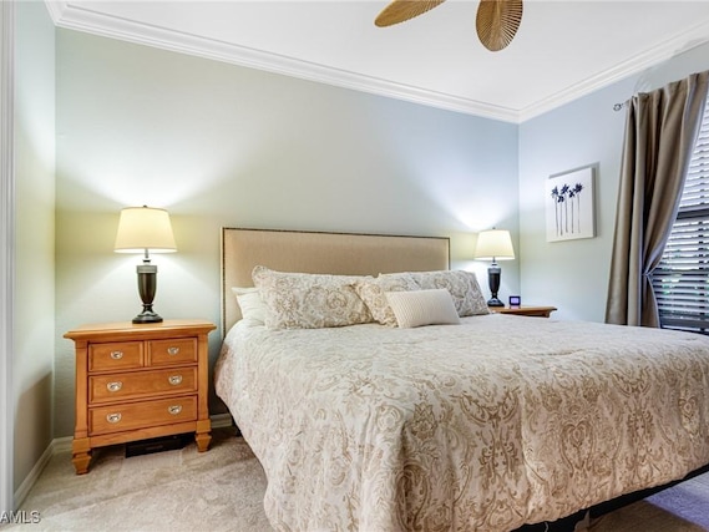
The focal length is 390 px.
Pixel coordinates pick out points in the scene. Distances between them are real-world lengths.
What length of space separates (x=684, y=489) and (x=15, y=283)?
3.40 meters

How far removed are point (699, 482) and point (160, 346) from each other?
2.99m

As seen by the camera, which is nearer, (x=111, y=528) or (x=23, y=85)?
(x=111, y=528)

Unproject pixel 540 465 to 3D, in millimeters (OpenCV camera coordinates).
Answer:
(573, 616, 1207)

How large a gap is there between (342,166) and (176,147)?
1315mm

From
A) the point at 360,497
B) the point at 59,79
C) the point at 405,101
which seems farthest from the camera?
the point at 405,101

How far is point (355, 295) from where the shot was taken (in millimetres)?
2635

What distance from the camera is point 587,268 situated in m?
3.59

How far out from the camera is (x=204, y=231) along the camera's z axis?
2.88 meters

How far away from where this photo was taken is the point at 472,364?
133cm

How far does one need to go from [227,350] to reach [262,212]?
1114 millimetres

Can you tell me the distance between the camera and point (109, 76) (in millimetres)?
2645

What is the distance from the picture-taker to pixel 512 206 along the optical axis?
168 inches

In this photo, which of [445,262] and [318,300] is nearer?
[318,300]

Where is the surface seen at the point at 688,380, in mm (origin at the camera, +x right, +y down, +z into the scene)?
(1340, 460, 1572)

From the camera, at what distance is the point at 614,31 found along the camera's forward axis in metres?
2.84

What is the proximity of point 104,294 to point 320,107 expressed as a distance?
219 cm

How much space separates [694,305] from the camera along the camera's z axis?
2.89 metres

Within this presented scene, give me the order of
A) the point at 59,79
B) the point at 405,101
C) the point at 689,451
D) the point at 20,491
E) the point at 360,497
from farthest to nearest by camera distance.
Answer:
the point at 405,101
the point at 59,79
the point at 20,491
the point at 689,451
the point at 360,497

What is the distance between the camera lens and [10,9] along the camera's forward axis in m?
1.77

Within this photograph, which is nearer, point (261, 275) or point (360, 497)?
point (360, 497)

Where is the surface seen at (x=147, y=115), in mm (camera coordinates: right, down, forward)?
(-1453, -1058, 2733)

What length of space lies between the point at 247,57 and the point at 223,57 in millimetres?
176
